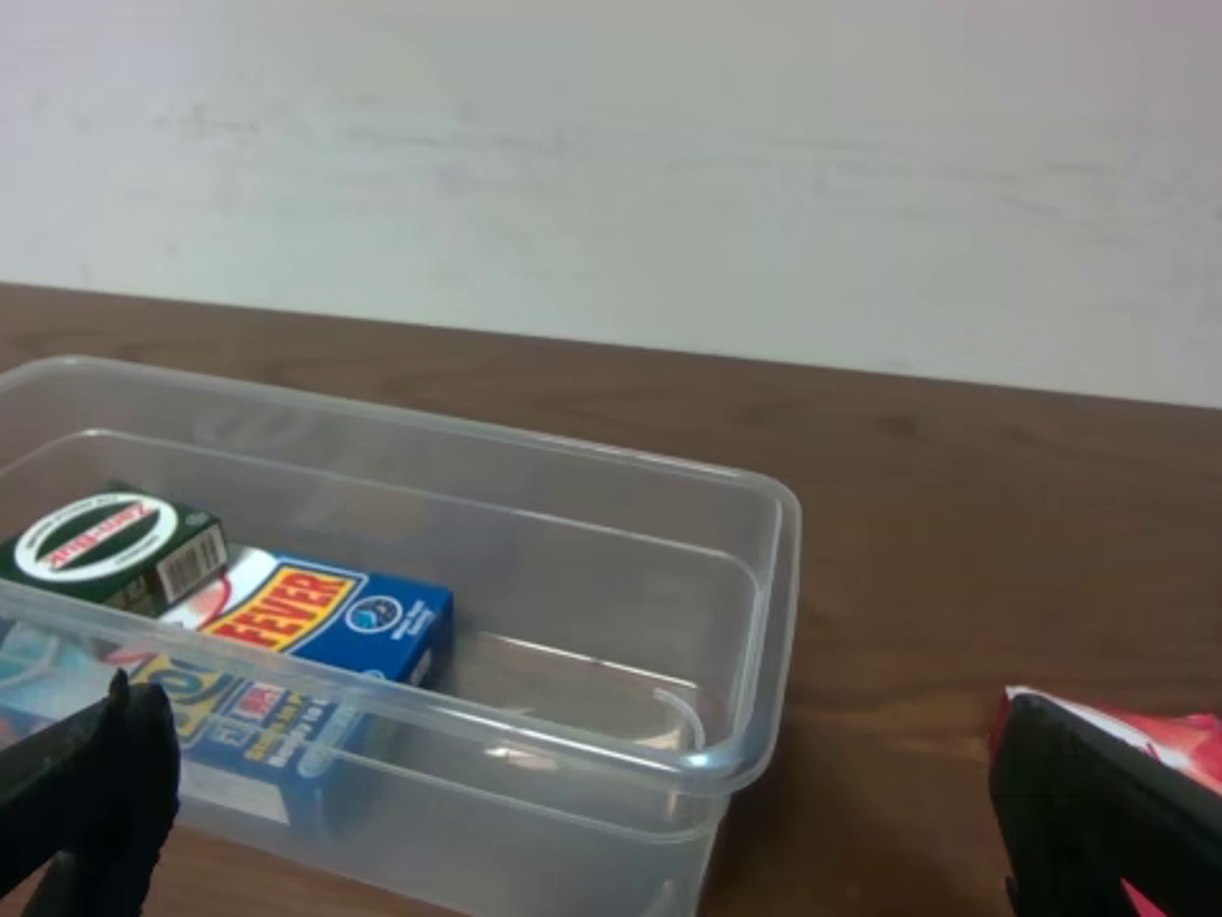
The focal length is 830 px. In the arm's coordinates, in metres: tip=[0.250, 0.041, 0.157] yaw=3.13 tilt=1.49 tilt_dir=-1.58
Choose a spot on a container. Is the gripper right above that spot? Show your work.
Container: pixel (535, 801)
Going straight down, the gripper lands: below the picture
Offset right in the picture ~ -0.013 m
Offset up in the picture ~ 0.070 m
Picture right, in the arm's axes = (cos(yaw), sin(yaw)) = (cos(3.13), sin(3.13)) = (-1.000, 0.012)
Picture up, in the arm's axes = (-sin(yaw), cos(yaw)) = (-0.012, -1.000)
Move = offset right * picture right + offset up * picture up = -0.013 * (-1.000, 0.012) + 0.070 * (-0.012, -1.000) = (0.012, -0.070) m
Target = tip + move = (0.250, 0.041) + (0.012, -0.070) = (0.262, -0.029) m
Length of the move = sqrt(0.012**2 + (-0.070)**2) = 0.071 m
Lined up (within 0.02 m)? 0.071 >= 0.02, so no
